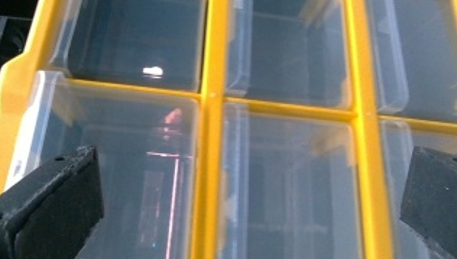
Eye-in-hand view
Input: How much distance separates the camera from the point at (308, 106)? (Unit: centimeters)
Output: ~18.9 centimeters
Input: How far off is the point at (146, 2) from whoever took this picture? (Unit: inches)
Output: ~7.7 inches
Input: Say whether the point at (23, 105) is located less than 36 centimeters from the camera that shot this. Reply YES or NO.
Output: YES
